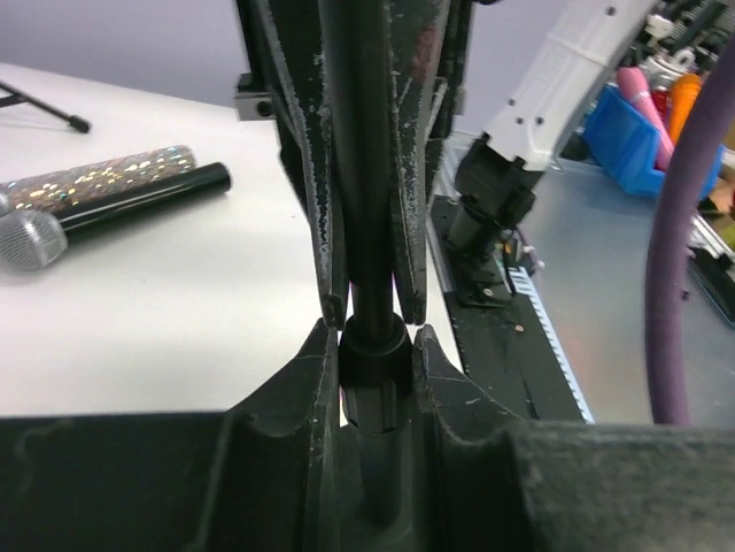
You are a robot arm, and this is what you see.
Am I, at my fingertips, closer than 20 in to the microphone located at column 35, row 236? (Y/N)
Y
